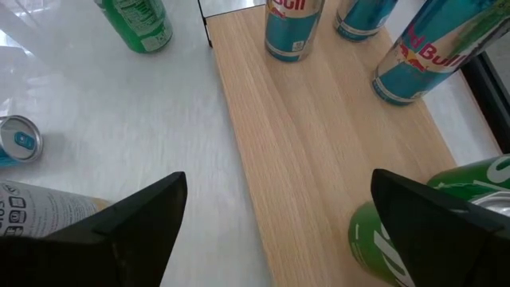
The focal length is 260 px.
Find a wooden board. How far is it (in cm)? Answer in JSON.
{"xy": [319, 160], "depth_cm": 24.6}
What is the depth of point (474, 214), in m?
0.066
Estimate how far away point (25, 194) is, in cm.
15.9
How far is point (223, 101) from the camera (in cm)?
31.8
